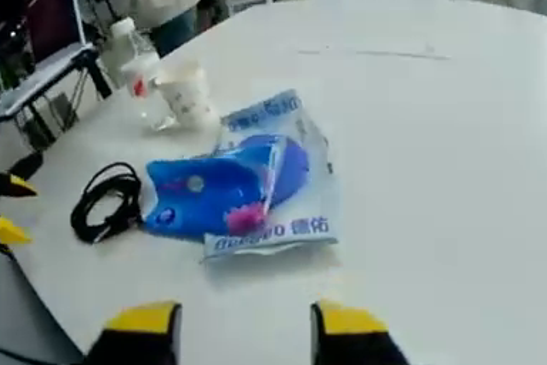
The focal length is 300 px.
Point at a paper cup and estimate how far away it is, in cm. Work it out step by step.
Location: (183, 87)
Endpoints: (167, 103), (208, 91)
Apparent span = sqrt((208 - 167)**2 + (103 - 91)**2) = 43 px
True span ~ 5.7 cm
Depth = focal length * true span / apparent span = 300 * 5.7 / 43 = 39.8 cm
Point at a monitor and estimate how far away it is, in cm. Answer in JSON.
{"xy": [53, 13], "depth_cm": 57.2}
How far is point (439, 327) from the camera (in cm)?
14.1
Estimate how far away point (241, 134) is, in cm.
35.3
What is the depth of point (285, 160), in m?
0.288
